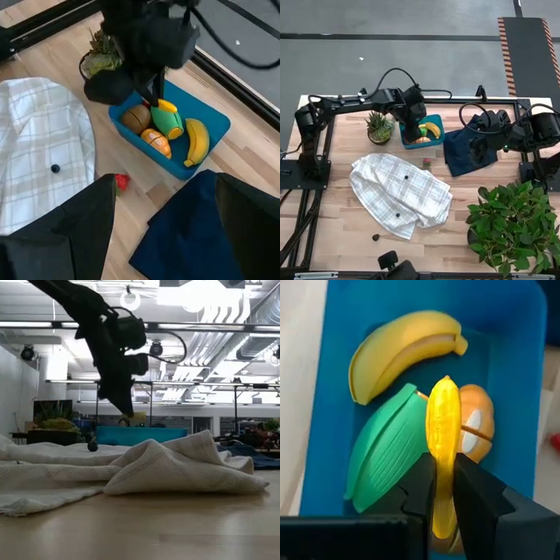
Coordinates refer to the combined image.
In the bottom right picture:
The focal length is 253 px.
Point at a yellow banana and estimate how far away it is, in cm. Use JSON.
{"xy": [403, 350], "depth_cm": 17.5}
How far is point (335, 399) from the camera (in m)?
0.157
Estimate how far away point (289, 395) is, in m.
0.197
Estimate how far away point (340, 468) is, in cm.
17.1
